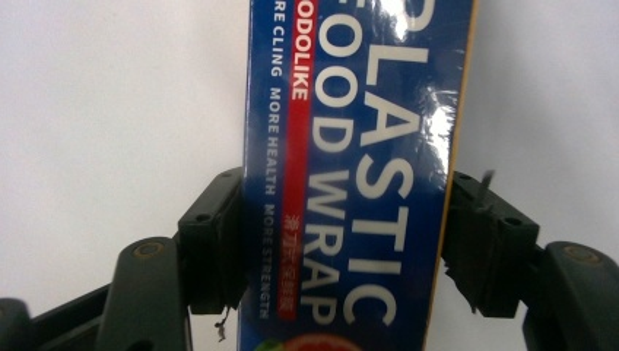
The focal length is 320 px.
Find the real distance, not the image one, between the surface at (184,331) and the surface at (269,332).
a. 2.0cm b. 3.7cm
b

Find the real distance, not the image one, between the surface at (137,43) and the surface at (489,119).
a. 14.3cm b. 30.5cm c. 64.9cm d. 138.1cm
a

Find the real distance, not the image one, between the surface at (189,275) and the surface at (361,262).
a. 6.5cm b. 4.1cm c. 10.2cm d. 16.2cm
b

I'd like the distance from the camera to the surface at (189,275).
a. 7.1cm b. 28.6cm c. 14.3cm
a

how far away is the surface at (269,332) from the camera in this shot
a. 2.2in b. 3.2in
b

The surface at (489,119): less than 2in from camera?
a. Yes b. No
b

